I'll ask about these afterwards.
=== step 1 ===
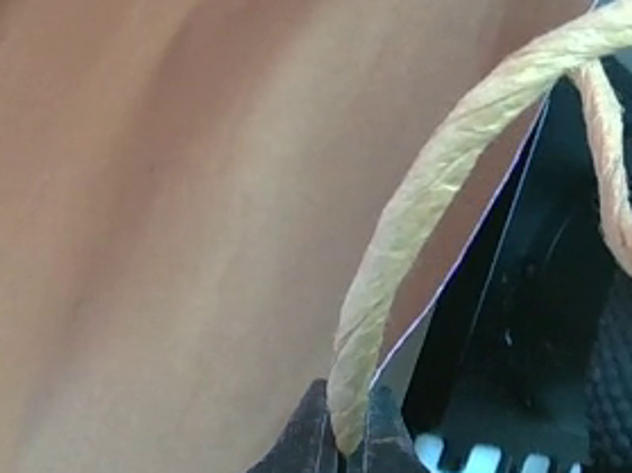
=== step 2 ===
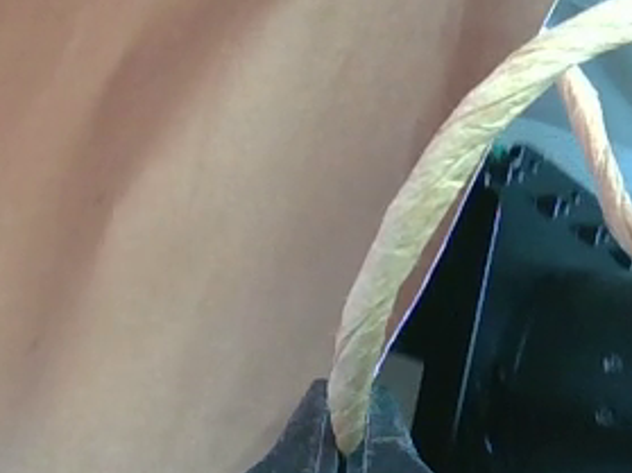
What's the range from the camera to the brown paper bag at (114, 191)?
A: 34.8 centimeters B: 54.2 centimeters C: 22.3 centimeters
C
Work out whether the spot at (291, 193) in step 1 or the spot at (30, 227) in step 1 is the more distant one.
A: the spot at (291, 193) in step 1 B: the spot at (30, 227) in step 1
B
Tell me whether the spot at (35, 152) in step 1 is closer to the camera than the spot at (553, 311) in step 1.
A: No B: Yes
A
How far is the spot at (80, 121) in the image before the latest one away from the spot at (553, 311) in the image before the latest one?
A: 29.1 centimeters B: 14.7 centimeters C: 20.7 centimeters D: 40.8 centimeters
B
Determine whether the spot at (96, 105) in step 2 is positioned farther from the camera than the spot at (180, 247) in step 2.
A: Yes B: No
A
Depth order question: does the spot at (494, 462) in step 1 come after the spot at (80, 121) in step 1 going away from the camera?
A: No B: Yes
A
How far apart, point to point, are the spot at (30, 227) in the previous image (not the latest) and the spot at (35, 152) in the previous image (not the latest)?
2.4 centimeters
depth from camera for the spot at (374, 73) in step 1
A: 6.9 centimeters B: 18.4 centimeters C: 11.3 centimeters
B
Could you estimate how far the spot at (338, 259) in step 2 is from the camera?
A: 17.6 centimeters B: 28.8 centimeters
A
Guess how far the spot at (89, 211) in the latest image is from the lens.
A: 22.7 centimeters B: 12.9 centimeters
A
